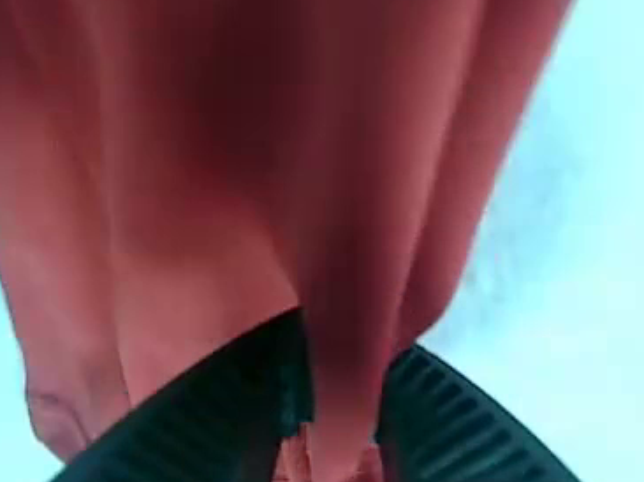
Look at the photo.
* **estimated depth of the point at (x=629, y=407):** 22 cm
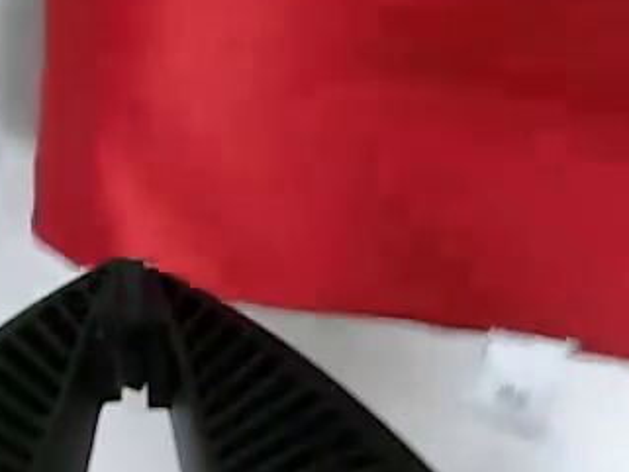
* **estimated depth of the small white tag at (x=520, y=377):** 23 cm
